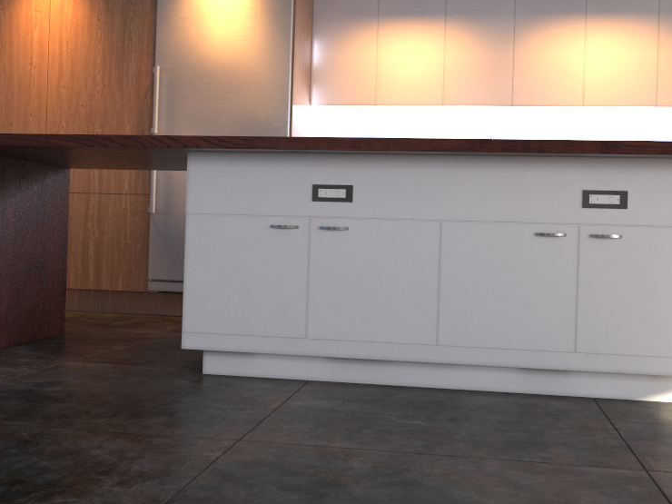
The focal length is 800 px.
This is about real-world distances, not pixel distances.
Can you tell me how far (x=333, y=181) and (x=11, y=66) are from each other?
3.56 meters

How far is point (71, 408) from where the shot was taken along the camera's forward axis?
2.64 meters

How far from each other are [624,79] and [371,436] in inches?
159

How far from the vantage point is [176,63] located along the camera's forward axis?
5.43 metres

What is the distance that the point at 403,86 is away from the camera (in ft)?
18.9

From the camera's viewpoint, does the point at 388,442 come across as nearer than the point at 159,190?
Yes

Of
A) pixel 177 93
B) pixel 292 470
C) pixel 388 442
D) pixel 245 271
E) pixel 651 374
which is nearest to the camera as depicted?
pixel 292 470

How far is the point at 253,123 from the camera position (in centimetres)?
534

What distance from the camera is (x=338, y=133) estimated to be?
20.0ft

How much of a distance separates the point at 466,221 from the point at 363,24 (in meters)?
3.15

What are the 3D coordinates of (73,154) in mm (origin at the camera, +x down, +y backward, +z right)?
(-434, -3596, -1173)

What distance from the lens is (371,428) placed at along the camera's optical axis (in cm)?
248

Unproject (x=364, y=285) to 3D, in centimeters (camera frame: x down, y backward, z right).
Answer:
(13, -316, 11)

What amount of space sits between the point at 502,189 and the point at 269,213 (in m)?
0.92

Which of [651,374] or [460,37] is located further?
[460,37]

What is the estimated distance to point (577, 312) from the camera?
3.02m

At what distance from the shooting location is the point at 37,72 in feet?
18.6

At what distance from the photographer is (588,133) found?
228 inches

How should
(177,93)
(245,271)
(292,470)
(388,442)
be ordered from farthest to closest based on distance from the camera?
(177,93), (245,271), (388,442), (292,470)

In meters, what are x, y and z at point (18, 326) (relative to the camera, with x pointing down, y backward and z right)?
(0.37, -4.03, -1.58)

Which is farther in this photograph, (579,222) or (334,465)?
(579,222)

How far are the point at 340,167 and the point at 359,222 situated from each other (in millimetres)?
231

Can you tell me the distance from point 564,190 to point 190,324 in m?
1.57
